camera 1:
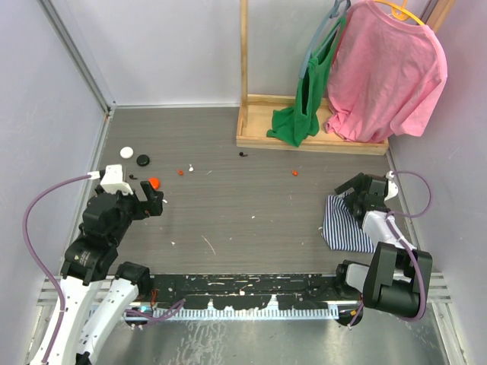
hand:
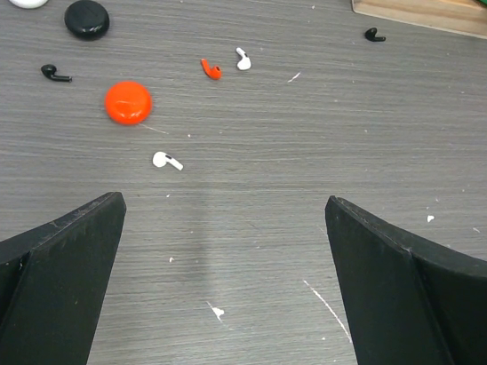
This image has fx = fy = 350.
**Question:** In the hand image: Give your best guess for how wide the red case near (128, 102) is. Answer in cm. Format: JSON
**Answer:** {"value_cm": 4.9}

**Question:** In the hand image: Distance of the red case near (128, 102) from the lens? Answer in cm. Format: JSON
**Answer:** {"value_cm": 36.8}

